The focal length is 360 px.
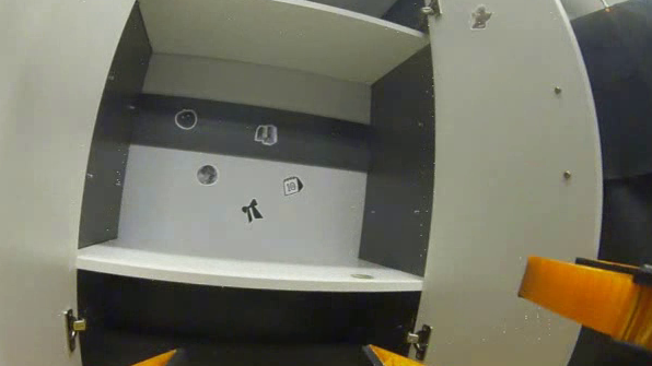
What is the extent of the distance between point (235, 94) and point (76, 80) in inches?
16.26

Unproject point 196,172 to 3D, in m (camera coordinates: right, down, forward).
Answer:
(-0.245, -0.025, 0.632)

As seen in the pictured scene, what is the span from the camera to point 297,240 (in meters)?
0.696

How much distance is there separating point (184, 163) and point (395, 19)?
0.548 meters

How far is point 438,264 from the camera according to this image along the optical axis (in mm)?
460

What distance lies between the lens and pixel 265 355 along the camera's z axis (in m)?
0.563

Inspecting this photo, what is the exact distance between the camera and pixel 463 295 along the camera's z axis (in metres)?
0.397

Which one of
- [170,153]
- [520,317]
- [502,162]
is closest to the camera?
[520,317]

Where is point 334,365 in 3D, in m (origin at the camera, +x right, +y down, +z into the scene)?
(0.025, 0.370, 0.550)

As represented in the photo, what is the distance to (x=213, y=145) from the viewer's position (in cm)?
64.3

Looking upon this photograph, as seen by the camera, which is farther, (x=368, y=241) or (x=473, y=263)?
(x=368, y=241)

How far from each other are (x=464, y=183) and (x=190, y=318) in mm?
565

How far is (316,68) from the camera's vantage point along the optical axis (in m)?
0.703

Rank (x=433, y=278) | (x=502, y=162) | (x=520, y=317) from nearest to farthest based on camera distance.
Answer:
1. (x=520, y=317)
2. (x=502, y=162)
3. (x=433, y=278)

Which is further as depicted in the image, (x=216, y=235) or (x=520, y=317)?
(x=216, y=235)

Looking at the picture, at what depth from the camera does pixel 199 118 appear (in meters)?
0.634

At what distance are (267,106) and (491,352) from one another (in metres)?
0.611

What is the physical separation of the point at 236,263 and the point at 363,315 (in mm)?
294

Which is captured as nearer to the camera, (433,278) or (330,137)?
(433,278)

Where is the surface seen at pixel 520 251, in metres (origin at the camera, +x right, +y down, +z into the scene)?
(0.211, 0.079, 0.328)

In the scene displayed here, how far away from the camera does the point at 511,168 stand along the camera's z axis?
36.1cm

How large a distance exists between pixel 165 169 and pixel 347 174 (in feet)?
1.205

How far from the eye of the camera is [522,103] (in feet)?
1.142
